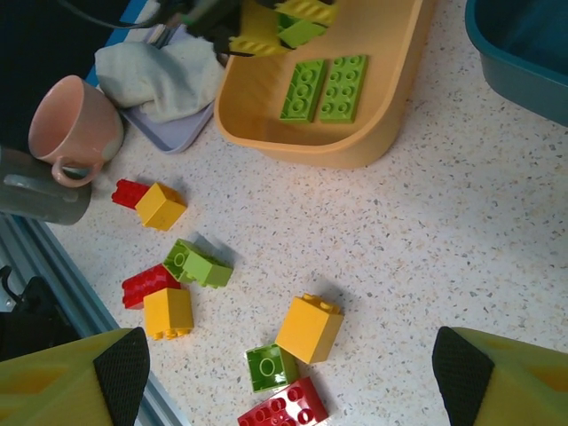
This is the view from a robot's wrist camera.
Q1. Which way must you shift to be aligned with the yellow lego at 312,323: left or right?
1. right
2. left
A1. 1. right

Q2. Which way must you shift to be aligned with the green brick at 343,86: left or right?
1. left
2. right
A2. 2. right

Q3. Which way must you shift to be aligned with the yellow brick at 169,314: left or right?
1. left
2. right
A3. 1. left

Q4. how far up or down should you move the gripper, in its own frame, to line up on the green brick at 343,86?
1. 1.5 inches down
2. 1.5 inches up
A4. 2. 1.5 inches up

Q5. how far forward along the approach axis is the green brick at 343,86 relative to the finger tips
1. 18.1 inches
2. 6.1 inches
3. 31.3 inches
4. 10.5 inches
A5. 4. 10.5 inches

